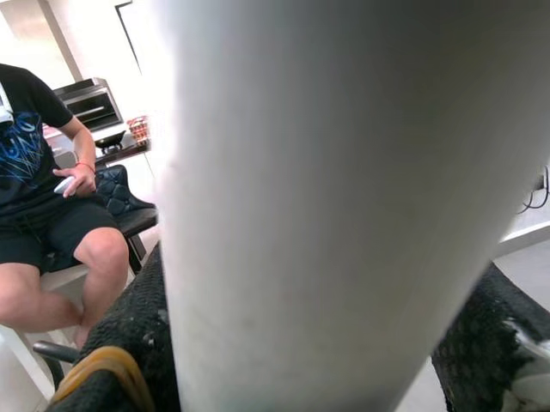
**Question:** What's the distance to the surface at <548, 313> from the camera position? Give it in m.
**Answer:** Estimated at 0.063 metres.

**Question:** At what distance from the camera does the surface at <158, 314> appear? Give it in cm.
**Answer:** Looks like 6.4 centimetres.

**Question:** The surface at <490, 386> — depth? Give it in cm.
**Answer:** Maybe 6.1 centimetres.

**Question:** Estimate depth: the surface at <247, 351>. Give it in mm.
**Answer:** Estimated at 55 millimetres.

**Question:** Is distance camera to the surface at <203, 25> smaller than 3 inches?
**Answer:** yes

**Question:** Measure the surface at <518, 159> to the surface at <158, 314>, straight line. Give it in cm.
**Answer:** approx 6.1 centimetres

